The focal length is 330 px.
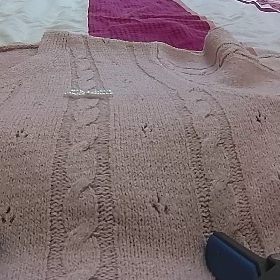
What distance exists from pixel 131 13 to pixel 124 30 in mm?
78

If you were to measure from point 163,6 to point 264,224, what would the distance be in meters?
0.471

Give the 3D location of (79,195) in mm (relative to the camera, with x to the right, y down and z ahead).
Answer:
(-28, 26, 152)

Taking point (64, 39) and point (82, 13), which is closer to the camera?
point (64, 39)

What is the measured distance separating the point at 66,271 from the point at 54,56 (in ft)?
0.743

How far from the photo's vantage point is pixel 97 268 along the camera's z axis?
126 millimetres

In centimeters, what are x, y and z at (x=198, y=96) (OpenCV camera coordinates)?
(4.0, -2.9, 22.2)

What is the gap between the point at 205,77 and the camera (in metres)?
0.281

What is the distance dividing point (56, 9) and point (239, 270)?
1.630 feet

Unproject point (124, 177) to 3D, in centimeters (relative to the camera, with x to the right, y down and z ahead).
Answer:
(-0.8, 1.8, 16.0)

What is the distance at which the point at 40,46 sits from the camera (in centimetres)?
32.5

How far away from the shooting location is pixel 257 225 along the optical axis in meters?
0.137

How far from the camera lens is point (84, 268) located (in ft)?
0.413

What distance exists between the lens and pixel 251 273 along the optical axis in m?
0.091

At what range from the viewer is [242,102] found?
8.20 inches

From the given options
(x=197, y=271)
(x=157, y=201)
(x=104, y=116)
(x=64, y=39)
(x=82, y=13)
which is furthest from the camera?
(x=82, y=13)

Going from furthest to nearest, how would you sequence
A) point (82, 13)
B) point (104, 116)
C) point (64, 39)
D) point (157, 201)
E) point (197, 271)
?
point (82, 13) > point (64, 39) > point (104, 116) > point (157, 201) > point (197, 271)

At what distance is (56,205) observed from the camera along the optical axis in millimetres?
148

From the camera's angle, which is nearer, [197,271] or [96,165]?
[197,271]

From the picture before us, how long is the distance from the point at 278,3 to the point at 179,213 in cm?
76.3

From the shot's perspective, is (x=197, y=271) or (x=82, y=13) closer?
(x=197, y=271)

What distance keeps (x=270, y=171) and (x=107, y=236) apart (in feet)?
0.283

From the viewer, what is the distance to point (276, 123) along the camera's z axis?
0.189 meters
